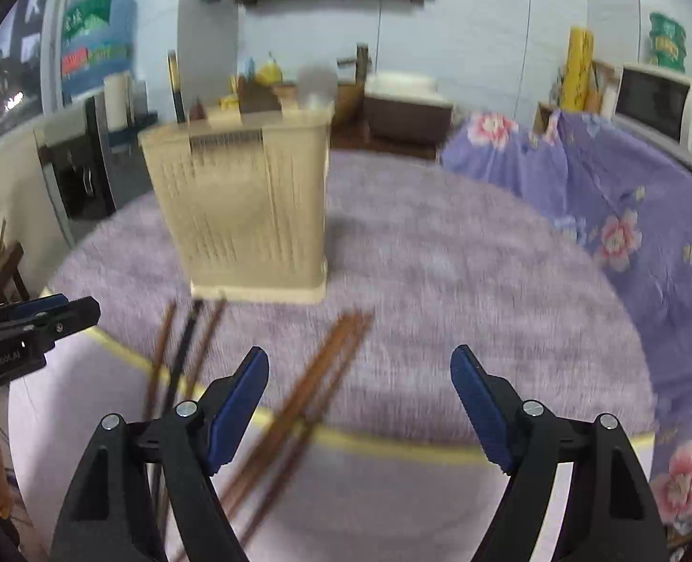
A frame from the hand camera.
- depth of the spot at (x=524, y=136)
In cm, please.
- I'd estimate 59.0cm.
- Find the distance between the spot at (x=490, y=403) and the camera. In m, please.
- The depth is 0.075m.
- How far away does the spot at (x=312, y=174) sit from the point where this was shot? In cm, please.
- Close to 17.7cm.
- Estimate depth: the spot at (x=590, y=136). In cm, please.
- The depth is 56.1cm.
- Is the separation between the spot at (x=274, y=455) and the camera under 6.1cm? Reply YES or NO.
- NO.
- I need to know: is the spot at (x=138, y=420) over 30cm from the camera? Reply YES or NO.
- NO.
